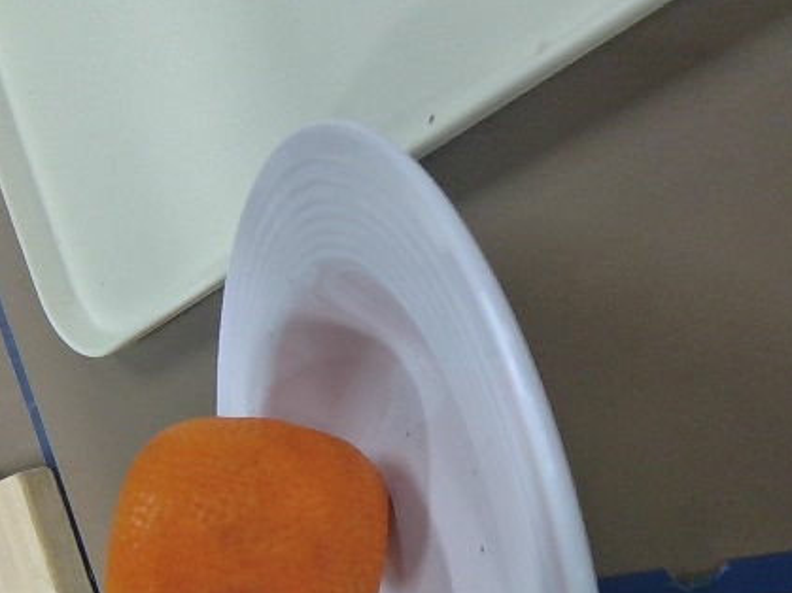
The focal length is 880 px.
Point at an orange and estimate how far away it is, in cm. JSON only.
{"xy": [252, 520], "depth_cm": 20.4}
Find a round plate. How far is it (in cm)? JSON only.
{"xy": [371, 331], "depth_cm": 21.1}
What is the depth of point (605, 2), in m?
0.188
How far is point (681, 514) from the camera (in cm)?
20.4
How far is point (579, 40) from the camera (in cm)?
19.0
